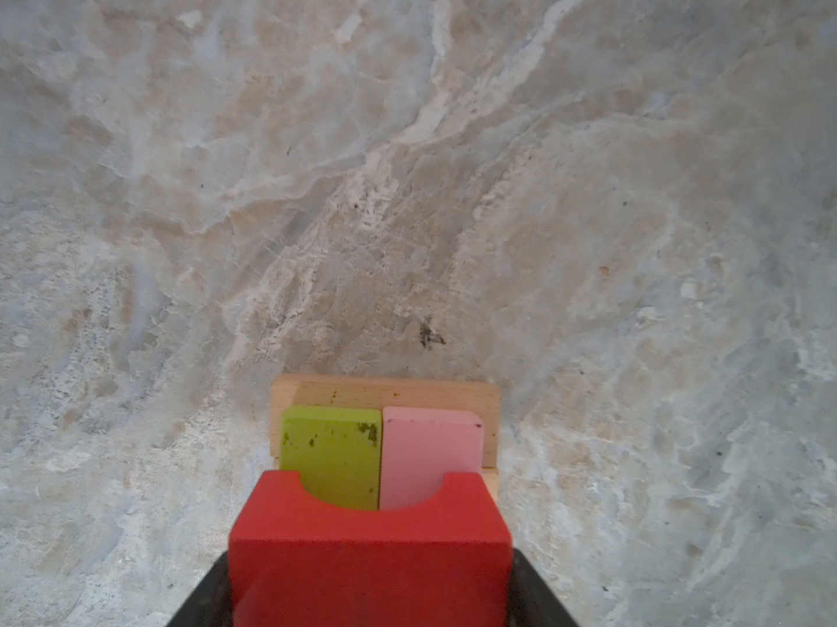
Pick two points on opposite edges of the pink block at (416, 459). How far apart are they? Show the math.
Actual size ≈ 2.9 cm
Edges: (381, 458), (481, 461)
Apparent size = √((481 − 381)² + (461 − 458)²) = 100 px
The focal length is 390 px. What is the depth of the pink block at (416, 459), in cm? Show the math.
Distance from the camera = focal length × actual size ÷ apparent size = 390 × 2.9 ÷ 100 = 11.3 cm
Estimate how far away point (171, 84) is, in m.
0.14
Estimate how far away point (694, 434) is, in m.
0.14
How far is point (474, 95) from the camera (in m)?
0.13
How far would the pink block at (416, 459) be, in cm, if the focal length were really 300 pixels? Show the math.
Distance from the camera = focal length × actual size ÷ apparent size = 300 × 2.9 ÷ 100 = 8.7 cm
